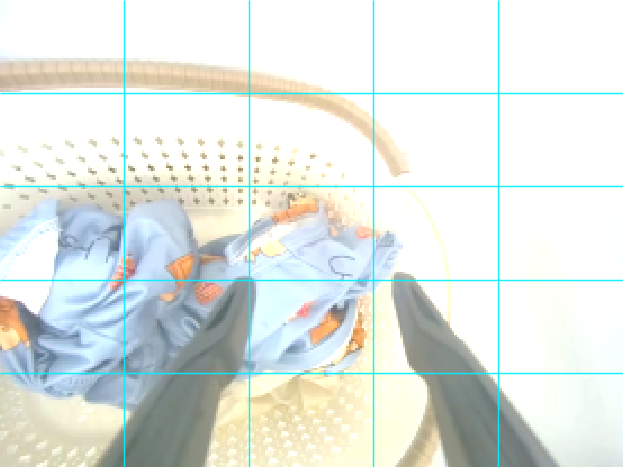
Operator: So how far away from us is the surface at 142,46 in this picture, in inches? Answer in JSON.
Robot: {"result_in": 6.4}
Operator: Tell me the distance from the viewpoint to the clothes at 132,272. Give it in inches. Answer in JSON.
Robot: {"result_in": 7.5}
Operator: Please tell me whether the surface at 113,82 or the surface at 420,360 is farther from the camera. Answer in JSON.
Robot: {"result": "surface at 113,82"}
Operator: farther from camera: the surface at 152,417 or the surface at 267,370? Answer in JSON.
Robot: {"result": "surface at 267,370"}
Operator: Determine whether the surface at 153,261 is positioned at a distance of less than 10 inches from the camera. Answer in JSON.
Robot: {"result": true}
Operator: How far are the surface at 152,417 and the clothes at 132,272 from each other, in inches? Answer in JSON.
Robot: {"result_in": 5.9}
